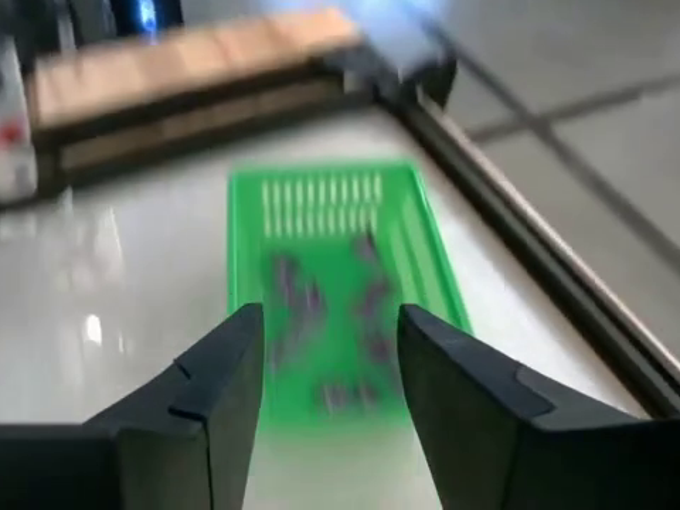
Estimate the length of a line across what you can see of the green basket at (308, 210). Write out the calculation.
Physical span ≈ 14.6 cm
Edges: (339, 161), (354, 421)
Apparent span = √((354 - 339)² + (421 - 161)²) = 260 px
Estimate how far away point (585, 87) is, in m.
1.79
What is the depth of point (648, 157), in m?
1.56
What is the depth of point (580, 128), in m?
1.65
